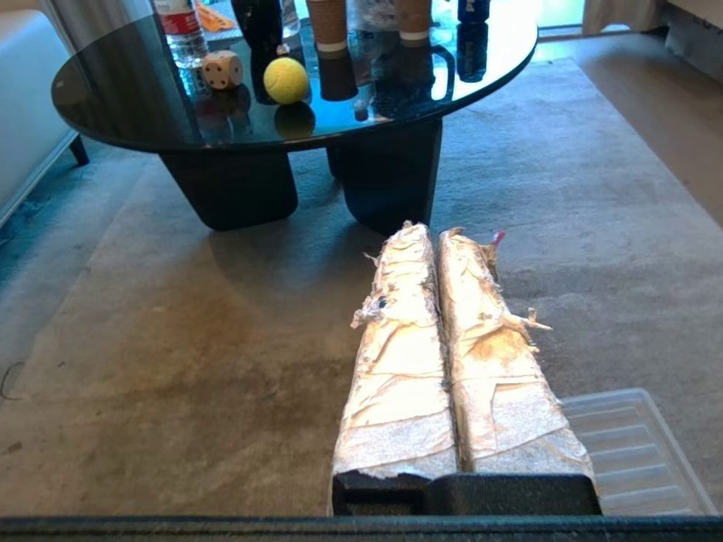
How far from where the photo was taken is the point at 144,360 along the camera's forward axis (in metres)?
0.999

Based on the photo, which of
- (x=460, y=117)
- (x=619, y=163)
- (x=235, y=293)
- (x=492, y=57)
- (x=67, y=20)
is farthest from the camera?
(x=67, y=20)

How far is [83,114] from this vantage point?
829 mm

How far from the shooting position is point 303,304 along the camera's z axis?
3.479ft

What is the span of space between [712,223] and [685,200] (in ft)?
0.325

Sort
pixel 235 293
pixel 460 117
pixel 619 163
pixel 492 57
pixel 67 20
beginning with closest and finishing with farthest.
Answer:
1. pixel 492 57
2. pixel 235 293
3. pixel 619 163
4. pixel 460 117
5. pixel 67 20

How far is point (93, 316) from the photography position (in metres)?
1.114

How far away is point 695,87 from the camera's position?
63.63 inches

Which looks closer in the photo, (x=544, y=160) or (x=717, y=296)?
(x=717, y=296)

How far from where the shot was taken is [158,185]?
1.496 m

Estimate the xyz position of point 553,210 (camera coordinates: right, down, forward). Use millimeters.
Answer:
(484, -152, 1203)

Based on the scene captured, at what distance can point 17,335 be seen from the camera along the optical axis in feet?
3.600

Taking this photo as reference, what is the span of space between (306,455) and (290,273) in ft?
1.482

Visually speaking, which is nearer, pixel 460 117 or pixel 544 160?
pixel 544 160

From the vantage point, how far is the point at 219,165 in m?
1.120

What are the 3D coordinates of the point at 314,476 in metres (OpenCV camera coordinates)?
(-0.075, 0.328, 0.780)

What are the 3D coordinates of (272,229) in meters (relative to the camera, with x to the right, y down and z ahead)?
(-0.229, -0.106, 1.273)

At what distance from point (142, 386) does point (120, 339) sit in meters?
0.153

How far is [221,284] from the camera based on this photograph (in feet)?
3.745

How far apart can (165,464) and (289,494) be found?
0.225 meters

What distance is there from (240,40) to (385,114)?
501 millimetres

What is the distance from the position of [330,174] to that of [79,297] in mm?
708

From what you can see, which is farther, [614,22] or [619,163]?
[614,22]
